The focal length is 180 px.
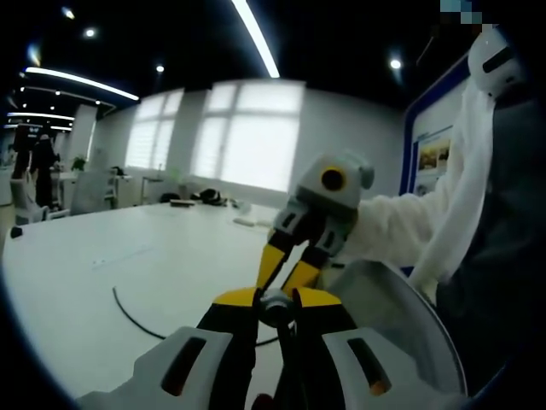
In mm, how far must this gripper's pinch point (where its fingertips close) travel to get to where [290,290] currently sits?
24

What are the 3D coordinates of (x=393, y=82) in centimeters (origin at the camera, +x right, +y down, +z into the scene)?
(181.0, -188.2, 183.8)

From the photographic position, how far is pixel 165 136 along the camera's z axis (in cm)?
284.3

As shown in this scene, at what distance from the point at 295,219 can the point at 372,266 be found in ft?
0.668

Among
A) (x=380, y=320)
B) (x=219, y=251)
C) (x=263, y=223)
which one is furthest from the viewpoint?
(x=263, y=223)

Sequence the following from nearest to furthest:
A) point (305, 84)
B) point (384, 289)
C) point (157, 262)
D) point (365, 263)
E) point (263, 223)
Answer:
point (384, 289) → point (365, 263) → point (157, 262) → point (263, 223) → point (305, 84)

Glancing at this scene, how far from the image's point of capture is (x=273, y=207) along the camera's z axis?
2.630 m

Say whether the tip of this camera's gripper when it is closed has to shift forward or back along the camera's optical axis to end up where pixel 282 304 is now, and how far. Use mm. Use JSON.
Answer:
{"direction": "back", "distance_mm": 20}

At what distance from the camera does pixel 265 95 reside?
8.093ft

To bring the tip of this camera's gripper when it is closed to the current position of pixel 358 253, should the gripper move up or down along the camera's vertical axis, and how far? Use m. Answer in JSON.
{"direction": "down", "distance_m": 0.023}

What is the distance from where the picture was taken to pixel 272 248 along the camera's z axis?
16.2cm

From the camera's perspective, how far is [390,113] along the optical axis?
2120 mm

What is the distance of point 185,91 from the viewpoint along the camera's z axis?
8.826ft

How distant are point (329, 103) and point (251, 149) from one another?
1379 mm

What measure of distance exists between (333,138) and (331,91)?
2.595 ft

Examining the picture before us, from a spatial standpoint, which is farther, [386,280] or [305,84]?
[305,84]

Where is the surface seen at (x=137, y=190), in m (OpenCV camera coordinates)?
(-2.628, -0.274, 2.707)

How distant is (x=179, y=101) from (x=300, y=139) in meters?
2.492

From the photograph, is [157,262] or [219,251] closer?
[157,262]

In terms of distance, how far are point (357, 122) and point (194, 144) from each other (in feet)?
8.641

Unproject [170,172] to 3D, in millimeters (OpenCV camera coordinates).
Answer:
(-1913, -586, 2849)

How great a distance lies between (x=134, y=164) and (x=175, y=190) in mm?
2671

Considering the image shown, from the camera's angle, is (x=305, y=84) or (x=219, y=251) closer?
(x=219, y=251)

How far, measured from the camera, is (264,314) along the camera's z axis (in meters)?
0.094

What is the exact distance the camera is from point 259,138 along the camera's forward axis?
255.9 cm

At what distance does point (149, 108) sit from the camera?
113.01 inches

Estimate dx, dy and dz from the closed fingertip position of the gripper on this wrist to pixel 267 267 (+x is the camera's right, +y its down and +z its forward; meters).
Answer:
(-0.011, -0.005, 0.033)
